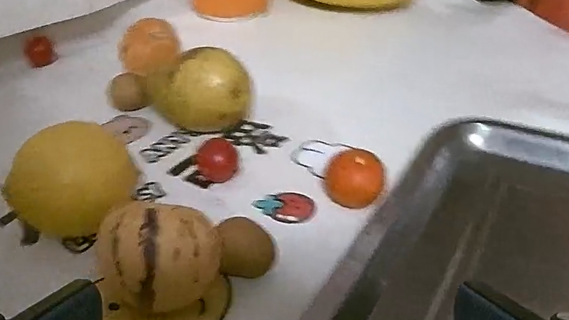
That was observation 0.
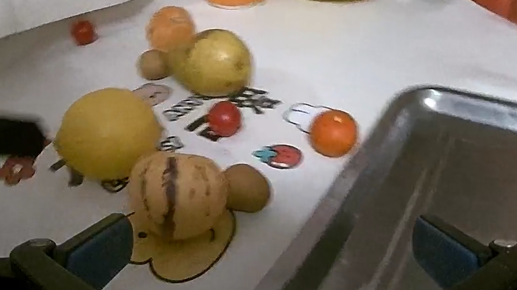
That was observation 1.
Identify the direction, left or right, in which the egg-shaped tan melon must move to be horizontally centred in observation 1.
right
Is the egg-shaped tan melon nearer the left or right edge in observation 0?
left
